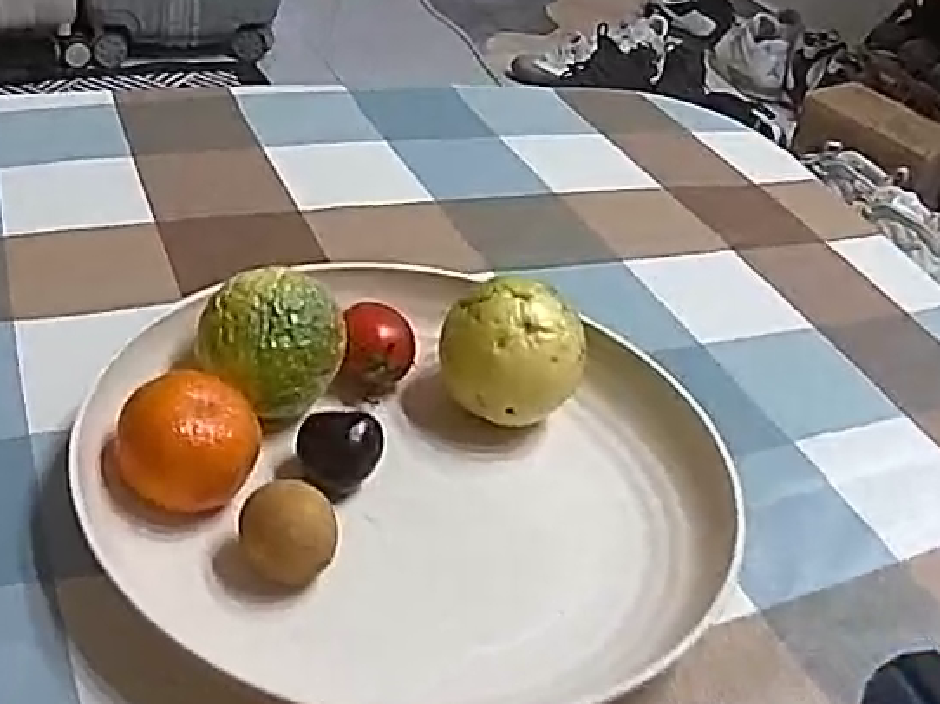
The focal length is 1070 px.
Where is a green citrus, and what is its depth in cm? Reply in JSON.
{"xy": [271, 319], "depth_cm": 32.6}
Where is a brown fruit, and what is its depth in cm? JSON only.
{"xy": [288, 531], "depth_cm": 28.1}
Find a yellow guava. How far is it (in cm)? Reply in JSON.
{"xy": [514, 349], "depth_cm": 33.6}
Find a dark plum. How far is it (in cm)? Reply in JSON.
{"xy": [340, 449], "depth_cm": 31.7}
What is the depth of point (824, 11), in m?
2.254
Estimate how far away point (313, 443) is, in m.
0.320
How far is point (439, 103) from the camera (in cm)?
60.4
